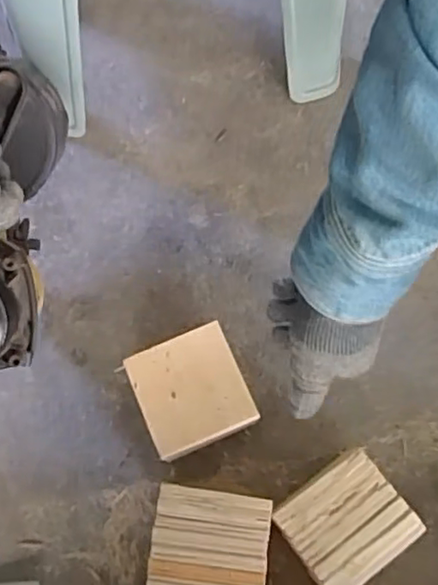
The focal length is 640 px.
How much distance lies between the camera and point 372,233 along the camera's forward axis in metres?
0.382

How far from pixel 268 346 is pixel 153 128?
27.8cm

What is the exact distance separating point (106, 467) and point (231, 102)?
1.367 feet

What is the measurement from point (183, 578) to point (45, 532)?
16.1 centimetres

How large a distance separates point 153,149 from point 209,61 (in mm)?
132

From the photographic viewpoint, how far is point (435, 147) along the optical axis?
0.325 m

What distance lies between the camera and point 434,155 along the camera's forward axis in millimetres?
327

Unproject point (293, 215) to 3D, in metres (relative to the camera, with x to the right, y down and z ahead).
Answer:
(0.079, -0.082, 0.681)

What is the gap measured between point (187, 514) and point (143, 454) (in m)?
0.117

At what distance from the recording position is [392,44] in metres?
0.324

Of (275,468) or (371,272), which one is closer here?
(371,272)

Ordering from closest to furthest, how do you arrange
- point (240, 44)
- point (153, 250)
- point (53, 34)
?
point (53, 34), point (153, 250), point (240, 44)

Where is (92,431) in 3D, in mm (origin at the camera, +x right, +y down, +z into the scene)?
(-123, 135, 614)

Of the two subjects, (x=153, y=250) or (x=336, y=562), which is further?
(x=153, y=250)

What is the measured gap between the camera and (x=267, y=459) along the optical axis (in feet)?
2.037

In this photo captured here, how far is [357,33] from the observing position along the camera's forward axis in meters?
0.745

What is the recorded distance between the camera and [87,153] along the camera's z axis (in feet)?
2.310

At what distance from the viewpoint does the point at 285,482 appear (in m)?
0.613

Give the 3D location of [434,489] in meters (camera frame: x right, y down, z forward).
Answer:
(0.206, 0.189, 0.619)

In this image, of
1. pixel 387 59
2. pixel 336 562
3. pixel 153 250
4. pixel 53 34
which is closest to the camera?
pixel 387 59

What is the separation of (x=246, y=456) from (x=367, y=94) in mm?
382

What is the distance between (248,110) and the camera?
0.717 m
